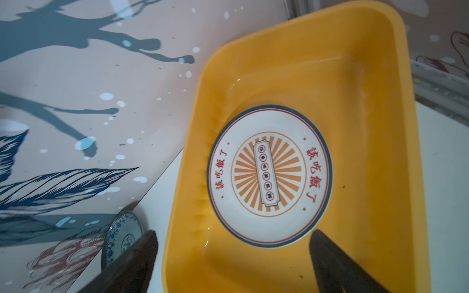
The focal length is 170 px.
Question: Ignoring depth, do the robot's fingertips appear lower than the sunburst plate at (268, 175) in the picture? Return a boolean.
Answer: true

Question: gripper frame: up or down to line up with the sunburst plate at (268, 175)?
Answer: down

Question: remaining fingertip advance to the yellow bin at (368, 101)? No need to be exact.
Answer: 14 centimetres

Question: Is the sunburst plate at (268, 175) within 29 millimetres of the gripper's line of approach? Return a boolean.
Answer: false

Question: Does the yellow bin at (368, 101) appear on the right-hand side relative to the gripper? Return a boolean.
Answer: true

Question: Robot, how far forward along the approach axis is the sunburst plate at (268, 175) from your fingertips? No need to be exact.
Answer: 12 centimetres

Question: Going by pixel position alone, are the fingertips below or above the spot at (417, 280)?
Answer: above

